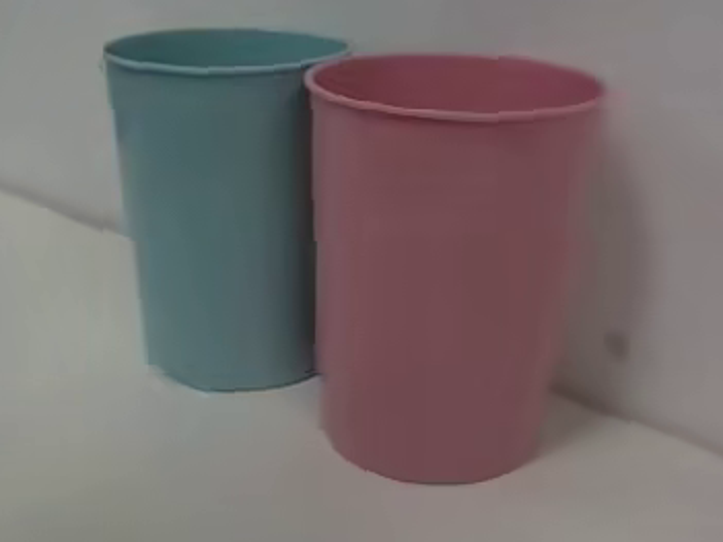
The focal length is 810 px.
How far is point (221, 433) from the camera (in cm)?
53.9
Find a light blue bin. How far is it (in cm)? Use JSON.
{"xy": [215, 155], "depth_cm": 48.8}
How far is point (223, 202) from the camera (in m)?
0.50
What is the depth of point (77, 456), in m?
0.52
